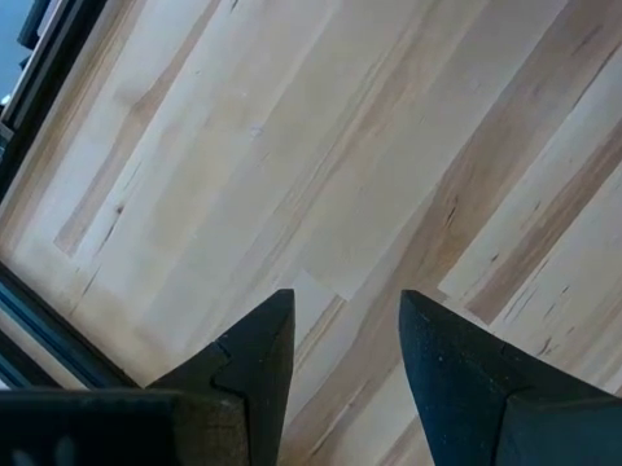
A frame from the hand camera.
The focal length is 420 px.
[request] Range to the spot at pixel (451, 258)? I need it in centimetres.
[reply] 29.8
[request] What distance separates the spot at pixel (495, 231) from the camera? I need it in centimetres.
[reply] 29.0
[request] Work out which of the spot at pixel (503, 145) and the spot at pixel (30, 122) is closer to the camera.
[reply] spot at pixel (503, 145)
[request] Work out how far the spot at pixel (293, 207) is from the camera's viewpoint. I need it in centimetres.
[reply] 32.6
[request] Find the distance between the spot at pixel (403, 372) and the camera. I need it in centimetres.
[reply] 30.8
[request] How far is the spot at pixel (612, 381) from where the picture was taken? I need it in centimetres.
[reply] 27.4
